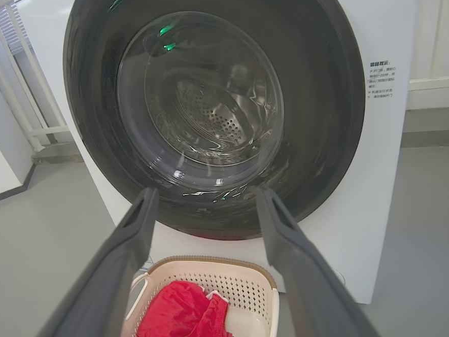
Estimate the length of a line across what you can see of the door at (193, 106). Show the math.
Physical span ~ 44.2 cm
Edges: (69, 106), (364, 106)
Apparent span = 364 - 69 = 295 px
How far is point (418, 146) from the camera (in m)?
0.91
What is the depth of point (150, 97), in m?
0.44
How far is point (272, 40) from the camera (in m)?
0.29
